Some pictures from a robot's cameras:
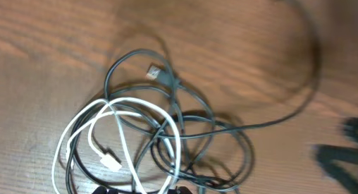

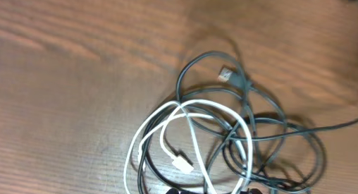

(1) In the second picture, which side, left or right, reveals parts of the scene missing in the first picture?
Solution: left
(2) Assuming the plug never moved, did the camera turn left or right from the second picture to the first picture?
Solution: right
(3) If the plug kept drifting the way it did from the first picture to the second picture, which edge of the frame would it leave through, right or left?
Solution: right
